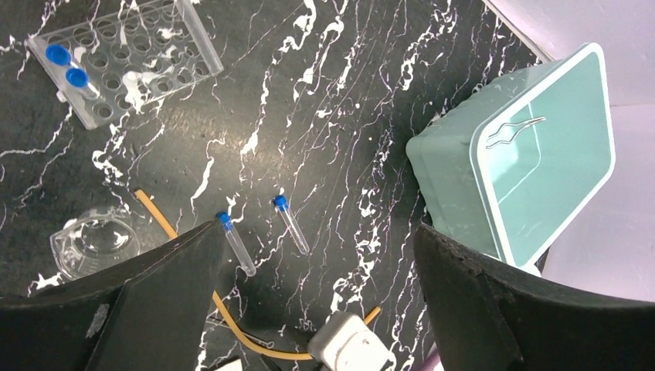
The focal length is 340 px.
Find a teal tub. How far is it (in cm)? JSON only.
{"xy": [512, 158], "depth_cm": 61.4}
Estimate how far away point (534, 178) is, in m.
0.577
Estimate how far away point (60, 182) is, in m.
0.302
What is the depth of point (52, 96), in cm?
29.2
